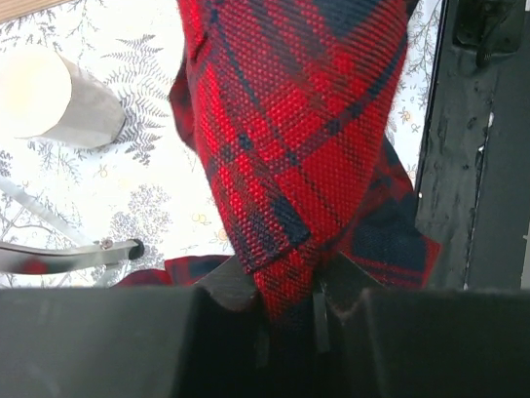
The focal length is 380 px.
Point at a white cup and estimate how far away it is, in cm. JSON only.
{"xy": [46, 99], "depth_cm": 32.9}
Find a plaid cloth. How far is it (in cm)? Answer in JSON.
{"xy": [295, 21], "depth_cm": 8.2}
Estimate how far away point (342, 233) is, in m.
0.095
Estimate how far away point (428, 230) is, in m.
0.407
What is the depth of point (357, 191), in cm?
9.3
